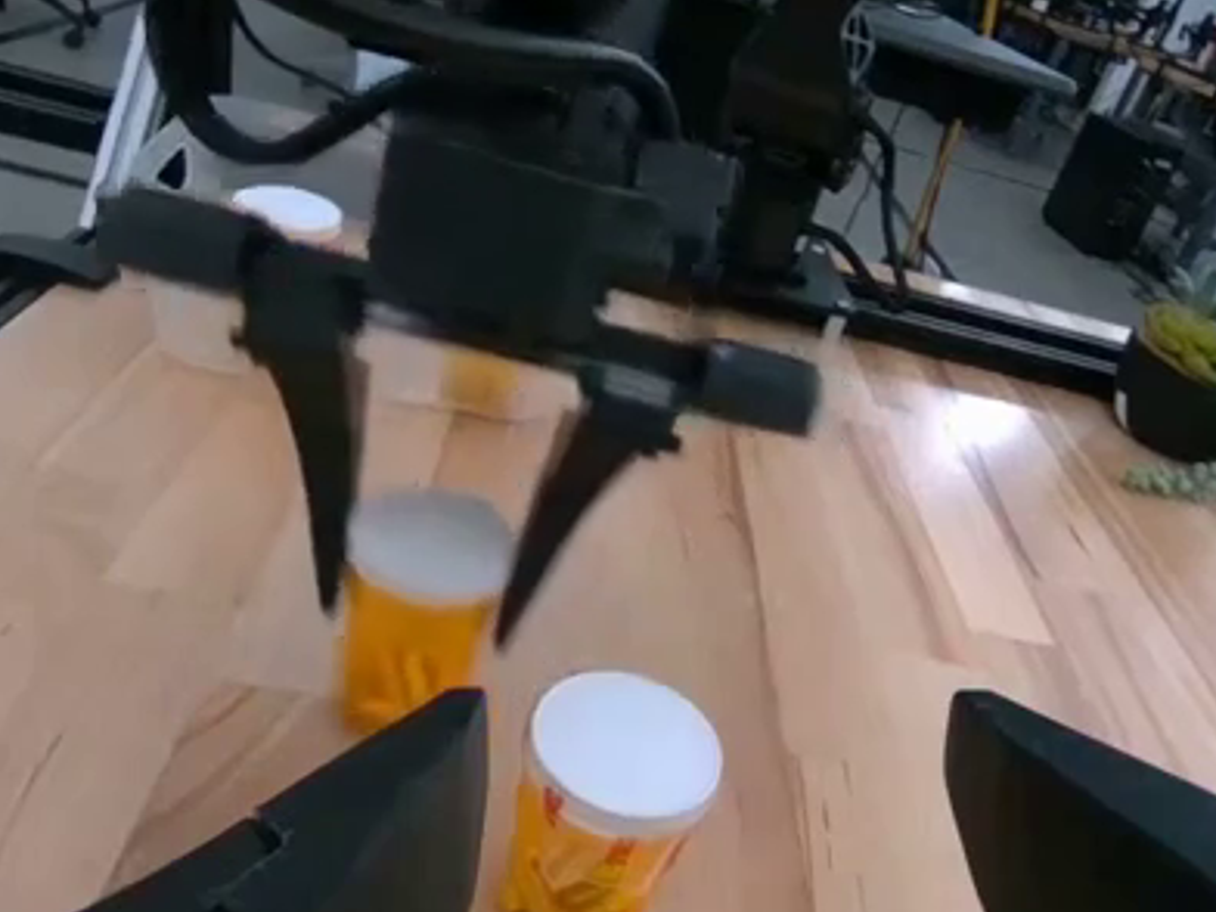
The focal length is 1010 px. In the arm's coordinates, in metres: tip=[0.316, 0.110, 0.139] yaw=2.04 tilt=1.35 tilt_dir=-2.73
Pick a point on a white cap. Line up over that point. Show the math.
White cap: at (625, 739)
Where the gripper would land: below the picture
Error right in the picture ~ 0.008 m
Error up in the picture ~ 0.089 m
Picture right, in the arm's axes = (cos(yaw), sin(yaw)) = (cos(2.04), sin(2.04)) = (-0.452, 0.892)
Picture up, in the arm's axes = (-sin(yaw), cos(yaw)) = (-0.892, -0.452)
Move = error right * picture right + error up * picture up = 0.008 * (-0.452, 0.892) + 0.089 * (-0.892, -0.452) = (-0.083, -0.033) m
Goal = tip + move = (0.316, 0.110) + (-0.083, -0.033) = (0.233, 0.077) m
Distance to move = sqrt((-0.083)**2 + (-0.033)**2) = 0.089 m
Lined up to begin with (within 0.02 m)? 0.089 >= 0.02, so no
